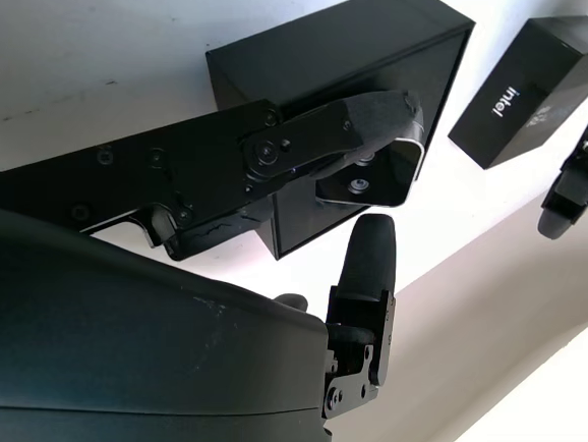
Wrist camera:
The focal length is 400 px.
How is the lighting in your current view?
Bright, with some glare and shadows

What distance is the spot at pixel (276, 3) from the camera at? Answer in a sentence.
I'd say 0.129 metres.

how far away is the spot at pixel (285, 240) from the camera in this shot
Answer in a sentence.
That's 0.171 metres.

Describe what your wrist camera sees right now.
Black mechanical gripper parts reach in from the left, over a pale, whitish surface. Beneath the upper part is a large dark box, and a smaller dark box with white lettering lies towards the upper right. Another dark, rounded part pokes in at the right edge.

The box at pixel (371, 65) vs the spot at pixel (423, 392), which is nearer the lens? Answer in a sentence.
It looks like the box at pixel (371, 65) is nearer.

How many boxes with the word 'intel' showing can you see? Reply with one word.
One

